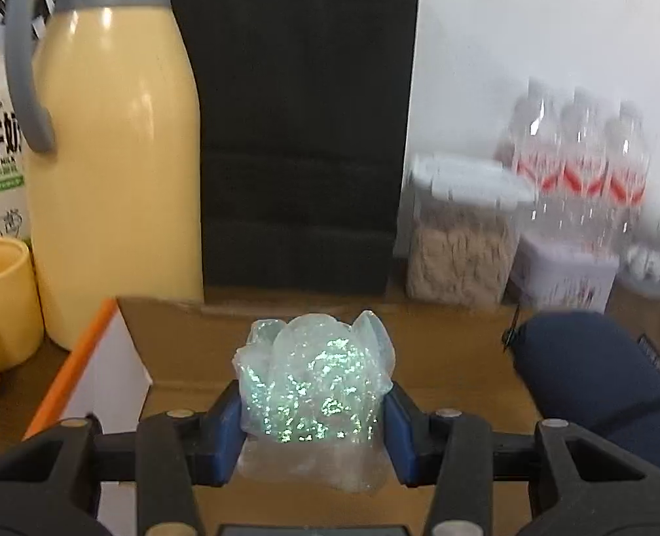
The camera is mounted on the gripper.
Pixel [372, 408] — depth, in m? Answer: Roughly 0.132 metres.
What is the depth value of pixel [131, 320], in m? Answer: Roughly 0.290 metres.
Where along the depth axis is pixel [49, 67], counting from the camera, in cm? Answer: Roughly 26.0 centimetres.
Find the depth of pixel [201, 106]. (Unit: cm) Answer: Roughly 41.9 centimetres.
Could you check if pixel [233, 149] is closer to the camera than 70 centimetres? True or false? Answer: True.
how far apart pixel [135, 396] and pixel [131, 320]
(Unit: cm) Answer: Roughly 4.8 centimetres.
